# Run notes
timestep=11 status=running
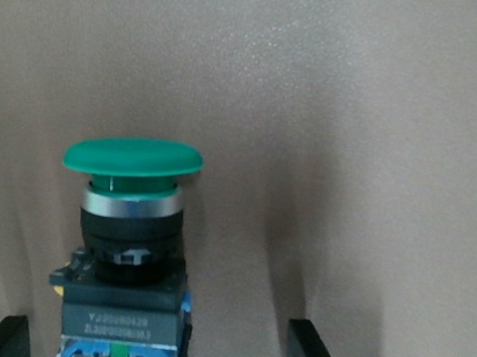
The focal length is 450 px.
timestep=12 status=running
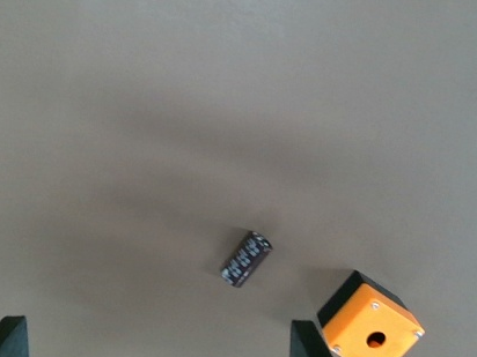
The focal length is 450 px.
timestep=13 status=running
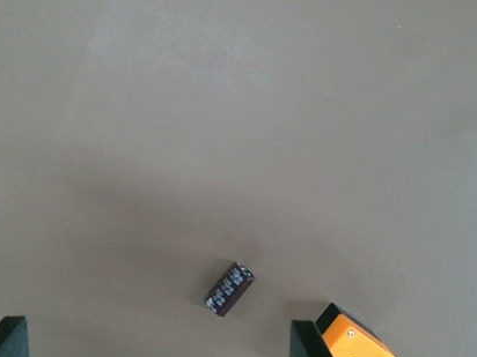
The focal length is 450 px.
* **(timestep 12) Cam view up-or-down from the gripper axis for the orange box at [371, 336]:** Down
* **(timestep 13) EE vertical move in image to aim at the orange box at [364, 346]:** Down
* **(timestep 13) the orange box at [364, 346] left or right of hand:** Right
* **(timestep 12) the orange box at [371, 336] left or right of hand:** Right
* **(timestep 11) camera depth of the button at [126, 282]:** 123 mm
